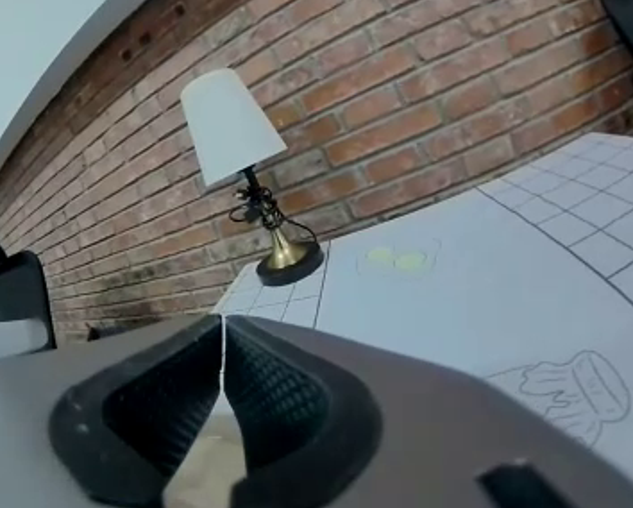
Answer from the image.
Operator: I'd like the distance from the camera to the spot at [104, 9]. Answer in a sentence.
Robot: The spot at [104, 9] lies at roughly 301 mm from the camera.
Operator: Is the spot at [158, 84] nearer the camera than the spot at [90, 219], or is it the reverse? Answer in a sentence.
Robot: Comparing the spot at [158, 84] and the spot at [90, 219], the smaller distance from the camera belongs to the spot at [158, 84].
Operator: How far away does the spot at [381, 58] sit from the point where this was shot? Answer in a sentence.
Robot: Along the camera's viewing axis, the spot at [381, 58] is 446 mm out.
